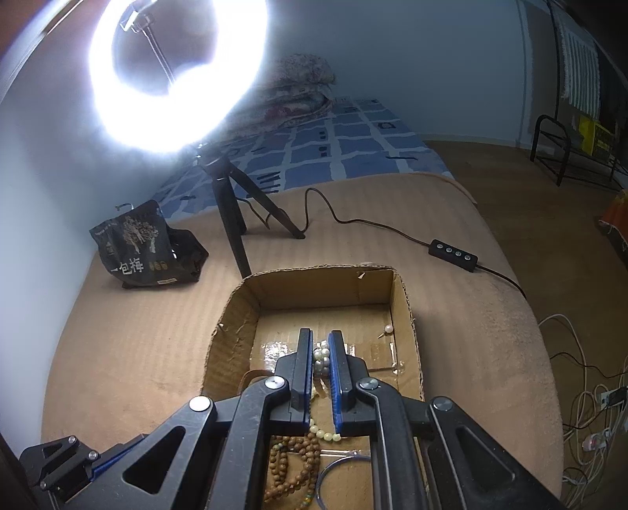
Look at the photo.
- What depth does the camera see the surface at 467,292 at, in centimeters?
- 25.5 centimeters
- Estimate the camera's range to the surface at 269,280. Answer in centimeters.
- 25.4 centimeters
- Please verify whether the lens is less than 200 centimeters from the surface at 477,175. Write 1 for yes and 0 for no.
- 1
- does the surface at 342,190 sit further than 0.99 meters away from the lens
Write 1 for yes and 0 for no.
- 0
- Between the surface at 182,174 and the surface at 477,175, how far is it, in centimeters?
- 143.4 centimeters
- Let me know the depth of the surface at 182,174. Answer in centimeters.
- 84.2 centimeters
